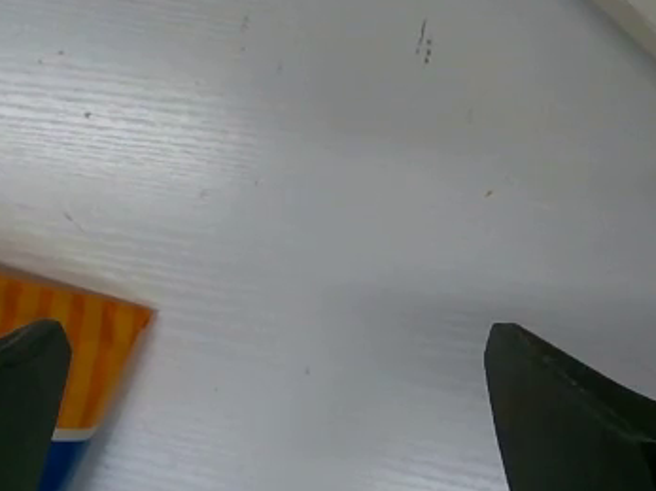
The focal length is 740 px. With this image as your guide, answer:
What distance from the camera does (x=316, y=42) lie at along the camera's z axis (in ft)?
0.948

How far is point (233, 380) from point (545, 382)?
0.671 feet

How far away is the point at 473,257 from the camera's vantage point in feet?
0.961

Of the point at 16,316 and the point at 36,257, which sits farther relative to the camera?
the point at 36,257

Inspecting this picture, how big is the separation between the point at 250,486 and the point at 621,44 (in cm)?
22.8

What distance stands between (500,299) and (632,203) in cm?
6.2

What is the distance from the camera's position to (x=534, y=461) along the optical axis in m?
0.121

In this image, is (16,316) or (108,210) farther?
(108,210)

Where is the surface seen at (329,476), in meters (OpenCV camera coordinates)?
(0.001, 0.095, 0.305)

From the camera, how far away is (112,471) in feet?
1.018

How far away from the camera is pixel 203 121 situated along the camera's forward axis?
0.966ft

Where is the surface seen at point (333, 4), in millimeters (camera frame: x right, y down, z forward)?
(2, -93, 287)

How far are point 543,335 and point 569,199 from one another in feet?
0.177

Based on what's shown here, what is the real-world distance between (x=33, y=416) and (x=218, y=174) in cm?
17.6

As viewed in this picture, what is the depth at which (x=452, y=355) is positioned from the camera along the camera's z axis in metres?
0.297

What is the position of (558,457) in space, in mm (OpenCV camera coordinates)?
(34, 31, 110)

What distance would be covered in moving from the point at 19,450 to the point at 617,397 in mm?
96

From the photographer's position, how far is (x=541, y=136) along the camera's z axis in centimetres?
28.7

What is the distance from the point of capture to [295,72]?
0.953ft

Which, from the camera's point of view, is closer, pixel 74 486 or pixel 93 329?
pixel 93 329

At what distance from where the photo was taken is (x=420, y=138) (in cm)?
29.0
